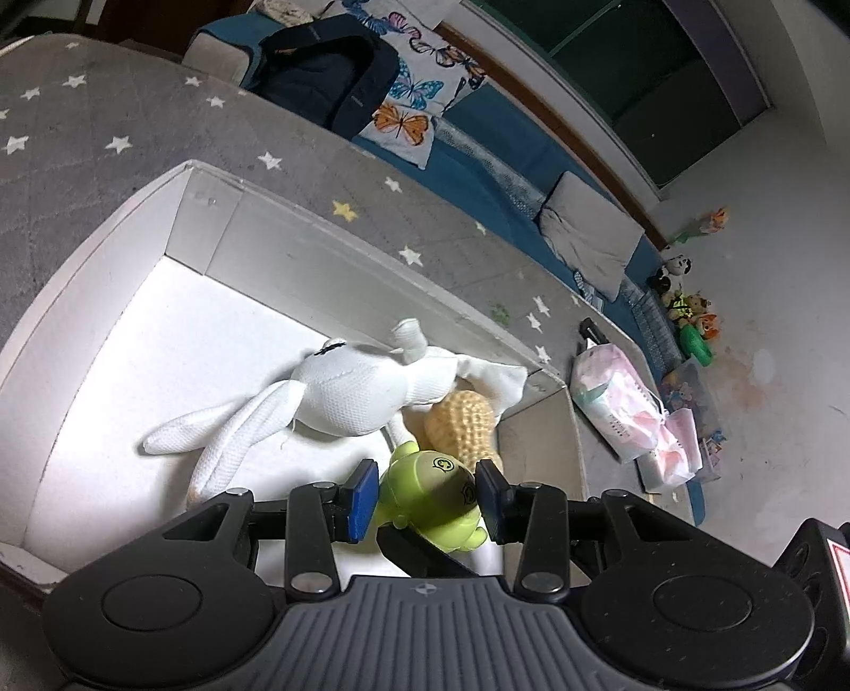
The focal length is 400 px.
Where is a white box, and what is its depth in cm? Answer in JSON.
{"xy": [107, 255], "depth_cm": 11.1}
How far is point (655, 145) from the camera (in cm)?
215.8
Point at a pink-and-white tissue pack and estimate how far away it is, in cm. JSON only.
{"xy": [622, 404], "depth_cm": 39.9}
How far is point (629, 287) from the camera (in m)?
2.093
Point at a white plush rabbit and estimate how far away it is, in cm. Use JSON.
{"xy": [346, 394], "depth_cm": 17.7}
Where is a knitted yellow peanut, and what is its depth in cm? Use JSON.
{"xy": [465, 420], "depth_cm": 22.4}
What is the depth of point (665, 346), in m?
1.892
